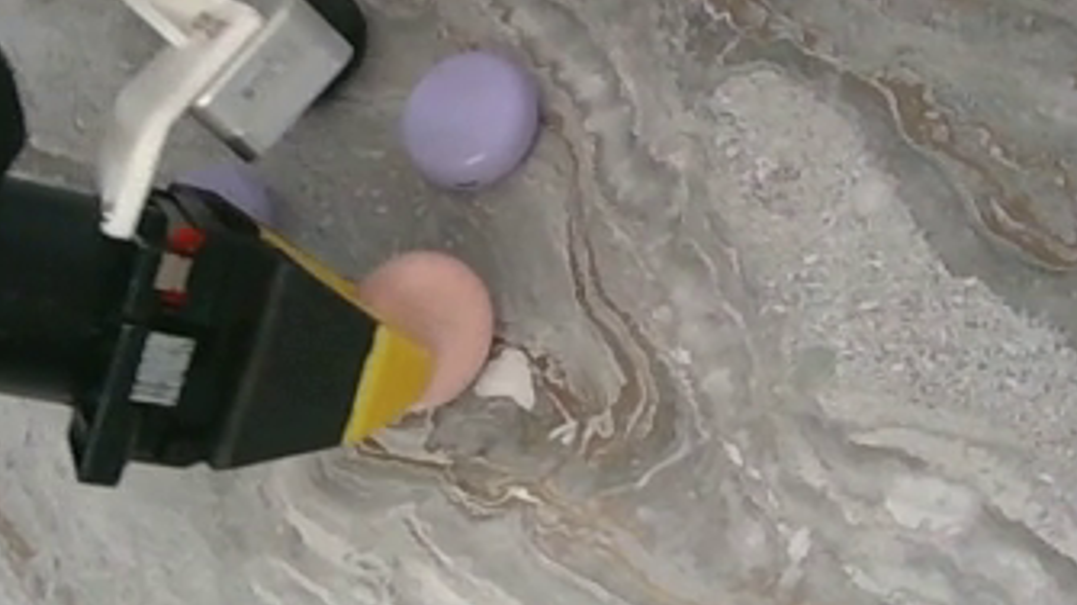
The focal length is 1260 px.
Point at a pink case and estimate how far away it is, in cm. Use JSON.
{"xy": [435, 316], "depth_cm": 38.9}
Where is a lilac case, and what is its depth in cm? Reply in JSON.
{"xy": [467, 117], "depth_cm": 42.8}
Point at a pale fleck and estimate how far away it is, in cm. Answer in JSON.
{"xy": [512, 378], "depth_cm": 40.1}
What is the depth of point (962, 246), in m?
0.368
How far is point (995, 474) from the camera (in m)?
0.338
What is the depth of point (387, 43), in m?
0.480
